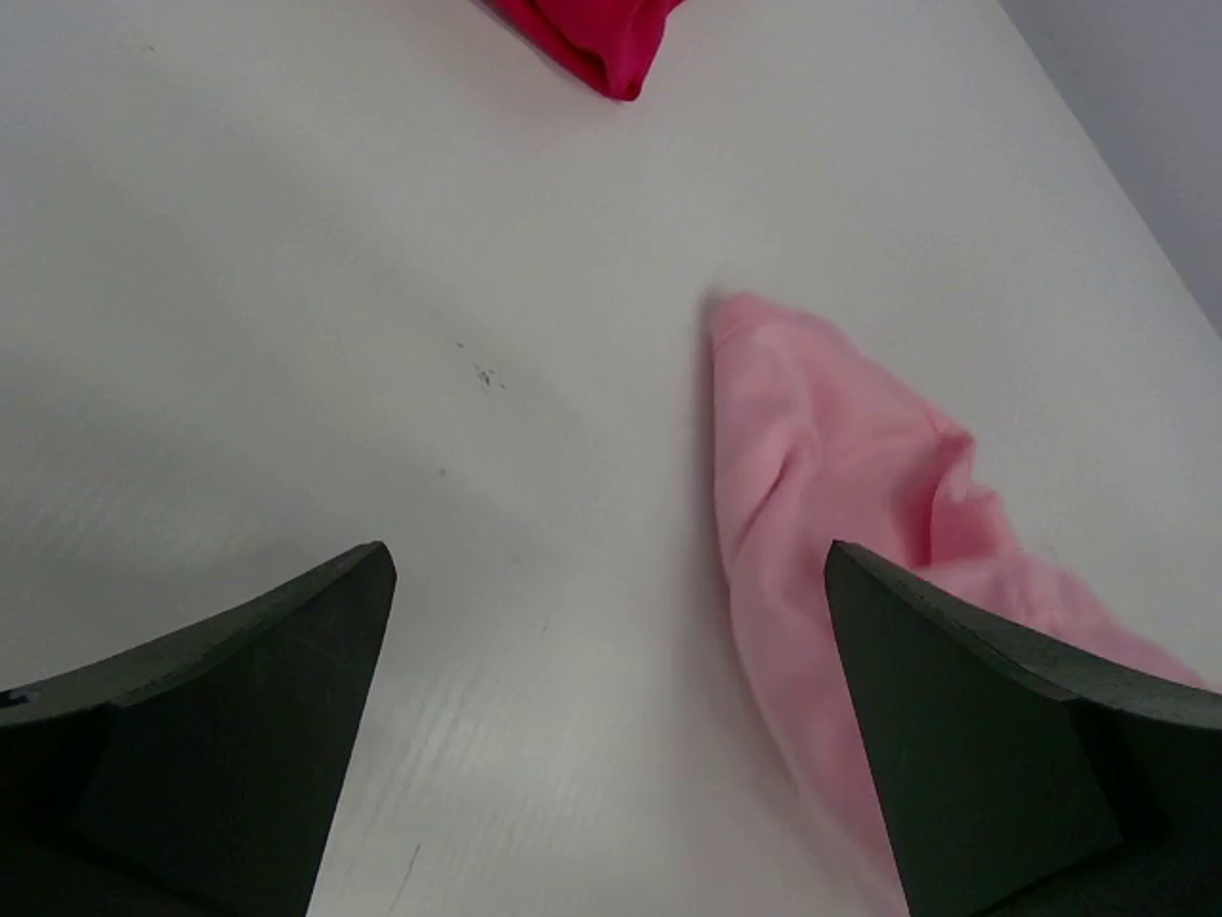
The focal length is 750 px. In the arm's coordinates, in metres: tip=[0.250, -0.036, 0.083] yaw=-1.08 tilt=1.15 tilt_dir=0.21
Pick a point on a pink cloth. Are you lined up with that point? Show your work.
Pink cloth: at (833, 449)
Where the gripper would land if lowered straight down: (462, 572)
Gap right in the picture ≈ 0.149 m
Gap up in the picture ≈ 0.052 m
Picture right, in the arm's axes = (cos(yaw), sin(yaw)) = (cos(-1.08), sin(-1.08)) = (0.471, -0.882)
Picture up, in the arm's axes = (-sin(yaw), cos(yaw)) = (0.882, 0.471)
Move = gap right · picture right + gap up · picture up = 0.149 · (0.471, -0.882) + 0.052 · (0.882, 0.471) = (0.116, -0.107) m
Target = tip + move = (0.250, -0.036) + (0.116, -0.107) = (0.366, -0.143) m
Distance to move = √(0.116² + (-0.107)²) = 0.158 m
Lined up (within 0.02 m)? 0.158 ≥ 0.02, so no
